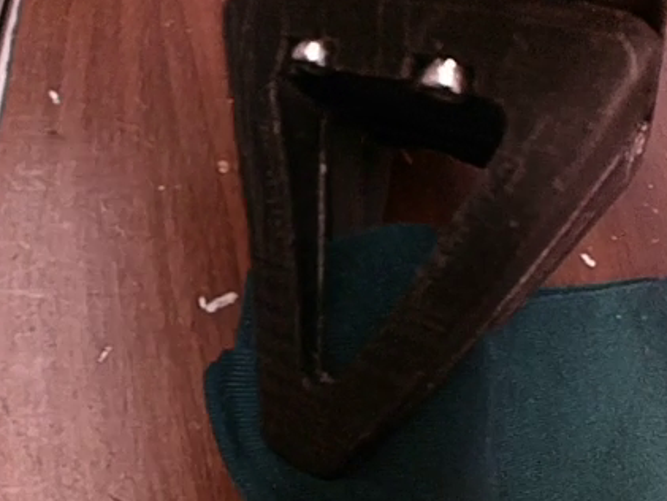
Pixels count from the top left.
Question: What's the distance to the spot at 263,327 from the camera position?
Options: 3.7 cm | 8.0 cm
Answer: 8.0 cm

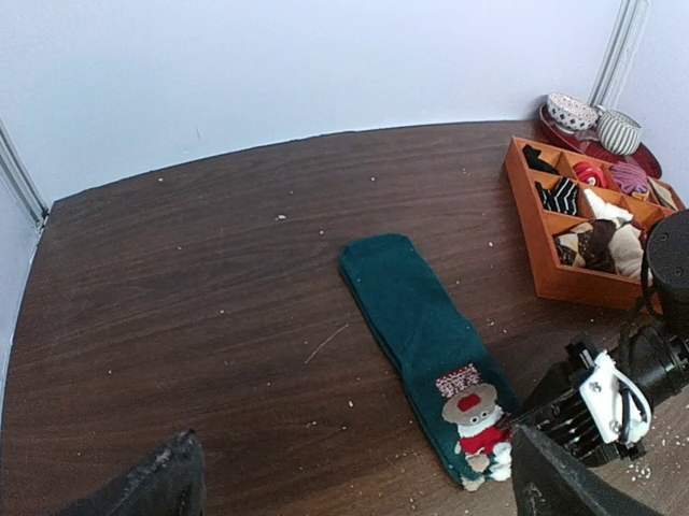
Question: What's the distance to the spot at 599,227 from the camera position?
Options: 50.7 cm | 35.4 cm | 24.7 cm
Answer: 35.4 cm

